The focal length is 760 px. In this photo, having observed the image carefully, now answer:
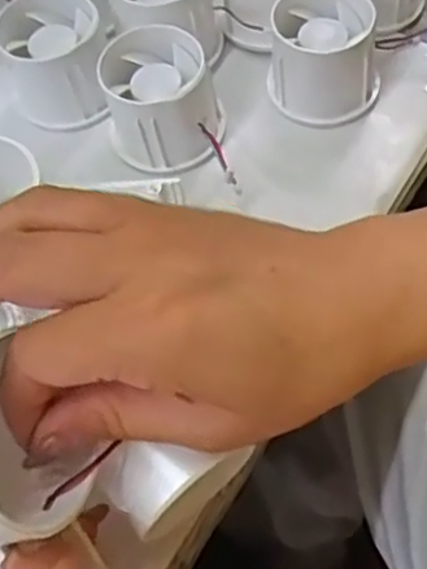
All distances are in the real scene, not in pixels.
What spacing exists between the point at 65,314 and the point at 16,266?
21 mm

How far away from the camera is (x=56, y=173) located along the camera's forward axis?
0.398 metres

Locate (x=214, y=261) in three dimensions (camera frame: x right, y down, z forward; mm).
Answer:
(0, -7, 223)

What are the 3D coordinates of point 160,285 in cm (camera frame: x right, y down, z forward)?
(-1.5, 0.0, 21.5)

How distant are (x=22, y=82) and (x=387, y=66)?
0.195 m

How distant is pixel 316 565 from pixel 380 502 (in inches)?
16.83

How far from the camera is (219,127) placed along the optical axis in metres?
0.383

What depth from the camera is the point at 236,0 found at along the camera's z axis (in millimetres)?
381

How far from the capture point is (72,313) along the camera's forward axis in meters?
0.225

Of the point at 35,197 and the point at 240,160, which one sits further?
the point at 240,160

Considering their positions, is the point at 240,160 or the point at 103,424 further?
the point at 240,160

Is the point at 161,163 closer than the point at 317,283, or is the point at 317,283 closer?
the point at 317,283

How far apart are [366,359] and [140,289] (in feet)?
0.237

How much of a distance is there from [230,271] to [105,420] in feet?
0.199

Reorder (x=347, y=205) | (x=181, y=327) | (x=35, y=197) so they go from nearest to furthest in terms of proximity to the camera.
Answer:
(x=181, y=327) < (x=35, y=197) < (x=347, y=205)

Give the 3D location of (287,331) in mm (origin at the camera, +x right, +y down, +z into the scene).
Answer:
(21, 13, 222)

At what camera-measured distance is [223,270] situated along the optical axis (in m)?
0.221

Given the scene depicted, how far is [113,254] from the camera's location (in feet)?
0.735

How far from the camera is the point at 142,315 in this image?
0.212 meters

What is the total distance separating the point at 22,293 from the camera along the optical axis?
230 mm

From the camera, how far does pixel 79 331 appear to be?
221mm

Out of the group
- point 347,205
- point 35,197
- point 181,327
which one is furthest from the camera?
point 347,205

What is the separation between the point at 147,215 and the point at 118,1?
0.177 m
